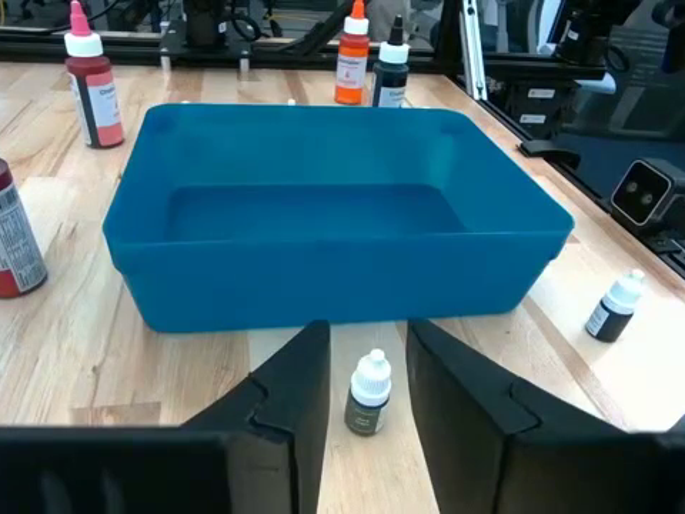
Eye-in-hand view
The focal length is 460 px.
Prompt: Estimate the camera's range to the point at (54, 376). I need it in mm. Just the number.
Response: 228

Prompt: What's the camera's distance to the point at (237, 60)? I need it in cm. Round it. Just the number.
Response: 66

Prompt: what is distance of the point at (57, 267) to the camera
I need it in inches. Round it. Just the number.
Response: 12

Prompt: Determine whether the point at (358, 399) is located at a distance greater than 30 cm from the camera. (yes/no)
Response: no

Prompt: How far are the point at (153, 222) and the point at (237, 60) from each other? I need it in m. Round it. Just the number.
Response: 0.44

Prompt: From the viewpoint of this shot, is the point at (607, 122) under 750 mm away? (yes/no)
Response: no

